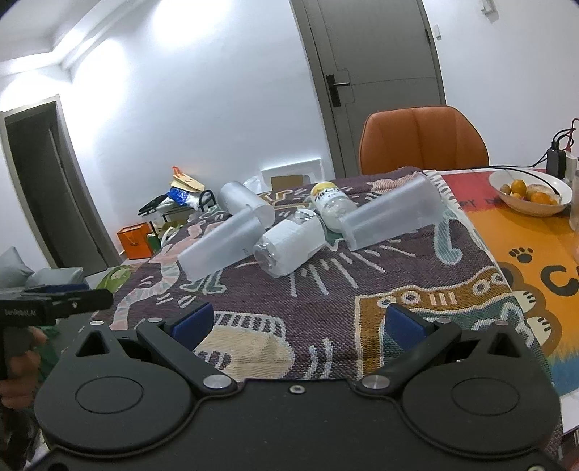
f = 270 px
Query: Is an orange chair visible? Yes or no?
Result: Yes.
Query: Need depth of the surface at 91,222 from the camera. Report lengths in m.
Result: 2.27
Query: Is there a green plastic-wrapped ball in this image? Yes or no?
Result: No.
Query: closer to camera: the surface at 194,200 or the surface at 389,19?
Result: surface at 389,19
